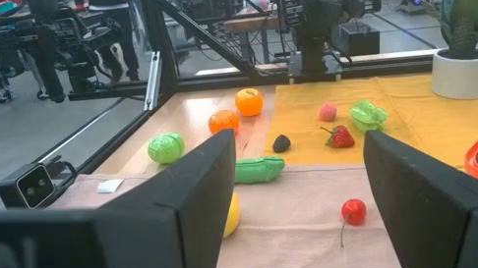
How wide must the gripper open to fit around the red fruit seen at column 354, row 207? 24mm
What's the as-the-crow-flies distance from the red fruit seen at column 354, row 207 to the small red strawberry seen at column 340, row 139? 145mm
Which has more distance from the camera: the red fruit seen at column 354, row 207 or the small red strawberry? The small red strawberry
